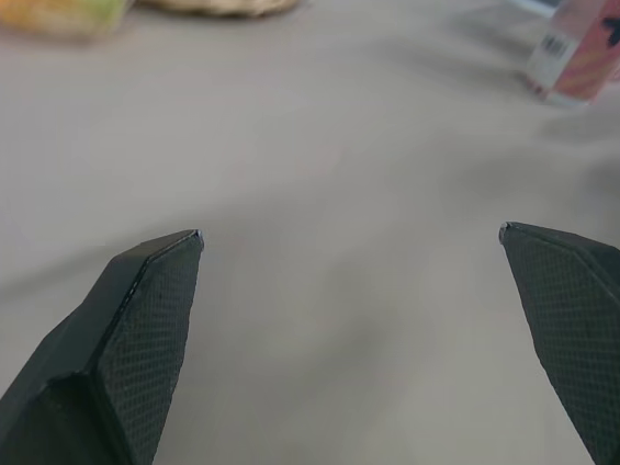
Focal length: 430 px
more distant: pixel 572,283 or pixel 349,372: Pixel 349,372
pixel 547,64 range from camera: 36 centimetres
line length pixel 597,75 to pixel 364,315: 33 centimetres
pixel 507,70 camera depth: 41 centimetres
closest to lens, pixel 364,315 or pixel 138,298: Pixel 138,298
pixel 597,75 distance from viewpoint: 35 centimetres
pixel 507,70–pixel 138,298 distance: 44 centimetres
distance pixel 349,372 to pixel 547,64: 35 centimetres
